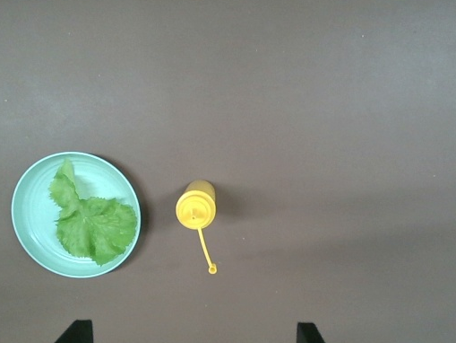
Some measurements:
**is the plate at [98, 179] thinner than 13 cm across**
Nope.

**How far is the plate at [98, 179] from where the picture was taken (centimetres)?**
54.0 cm.

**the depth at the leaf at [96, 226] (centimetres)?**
54.3 cm.

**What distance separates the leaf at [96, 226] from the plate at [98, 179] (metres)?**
0.074 m.

